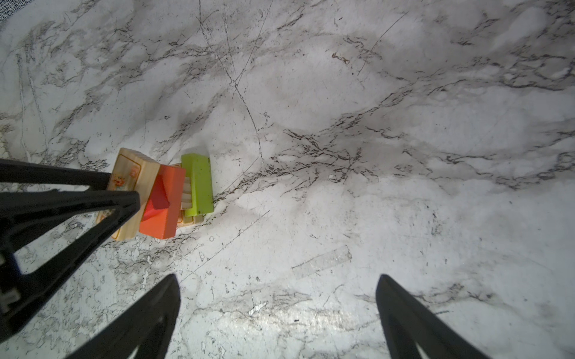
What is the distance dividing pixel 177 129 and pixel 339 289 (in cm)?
24.5

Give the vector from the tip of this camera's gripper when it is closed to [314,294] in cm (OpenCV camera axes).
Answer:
(3.4, 5.8, 9.6)

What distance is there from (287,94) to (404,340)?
0.197 metres

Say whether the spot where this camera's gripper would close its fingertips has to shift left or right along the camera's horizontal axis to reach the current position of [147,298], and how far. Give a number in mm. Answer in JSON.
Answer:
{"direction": "left", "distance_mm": 49}

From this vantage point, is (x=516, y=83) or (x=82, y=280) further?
(x=82, y=280)

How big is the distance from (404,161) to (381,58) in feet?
0.305

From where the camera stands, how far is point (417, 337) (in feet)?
0.224

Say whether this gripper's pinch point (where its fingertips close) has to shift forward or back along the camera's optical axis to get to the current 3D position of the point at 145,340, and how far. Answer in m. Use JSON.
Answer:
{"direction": "back", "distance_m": 0.018}

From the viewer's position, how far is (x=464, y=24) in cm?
17.2

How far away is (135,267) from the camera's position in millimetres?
252

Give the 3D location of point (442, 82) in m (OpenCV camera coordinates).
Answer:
(0.141, -0.073, 0.173)

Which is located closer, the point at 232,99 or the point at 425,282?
the point at 425,282

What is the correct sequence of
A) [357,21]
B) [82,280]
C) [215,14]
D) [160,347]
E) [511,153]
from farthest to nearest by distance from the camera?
[82,280] > [215,14] > [357,21] > [511,153] > [160,347]

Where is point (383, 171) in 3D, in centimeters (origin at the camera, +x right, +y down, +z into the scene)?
(9.4, -0.1, 18.1)

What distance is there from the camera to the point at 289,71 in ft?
0.703

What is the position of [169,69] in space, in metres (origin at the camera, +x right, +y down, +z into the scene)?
(-0.142, -0.125, 0.261)

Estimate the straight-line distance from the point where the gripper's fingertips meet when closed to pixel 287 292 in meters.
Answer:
0.119

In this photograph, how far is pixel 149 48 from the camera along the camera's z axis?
274 millimetres

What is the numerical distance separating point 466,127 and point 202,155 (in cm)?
24.6

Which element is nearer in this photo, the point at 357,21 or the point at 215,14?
the point at 357,21

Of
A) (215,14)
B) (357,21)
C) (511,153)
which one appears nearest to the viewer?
(511,153)

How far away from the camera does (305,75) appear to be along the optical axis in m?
0.209

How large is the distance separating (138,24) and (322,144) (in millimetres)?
306

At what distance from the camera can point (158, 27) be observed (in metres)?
0.272

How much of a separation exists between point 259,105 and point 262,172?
7.0 cm

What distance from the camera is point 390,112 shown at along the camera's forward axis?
0.602ft

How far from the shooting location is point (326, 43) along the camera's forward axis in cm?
20.5
